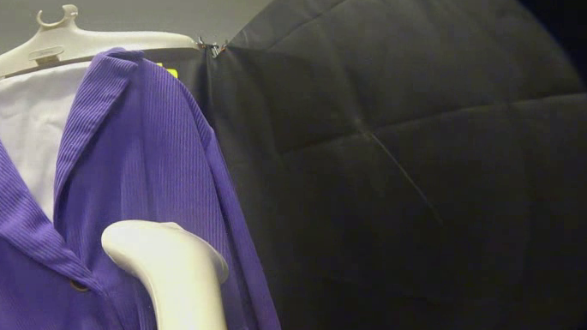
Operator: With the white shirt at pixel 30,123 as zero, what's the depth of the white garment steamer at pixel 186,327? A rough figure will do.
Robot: -95 millimetres
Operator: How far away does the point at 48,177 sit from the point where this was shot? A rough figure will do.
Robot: 181 millimetres
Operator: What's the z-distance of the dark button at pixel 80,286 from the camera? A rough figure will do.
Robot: 154 millimetres
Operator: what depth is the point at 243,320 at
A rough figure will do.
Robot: 237 millimetres
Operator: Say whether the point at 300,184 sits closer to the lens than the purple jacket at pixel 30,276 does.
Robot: no
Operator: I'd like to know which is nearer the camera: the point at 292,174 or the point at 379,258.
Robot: the point at 379,258
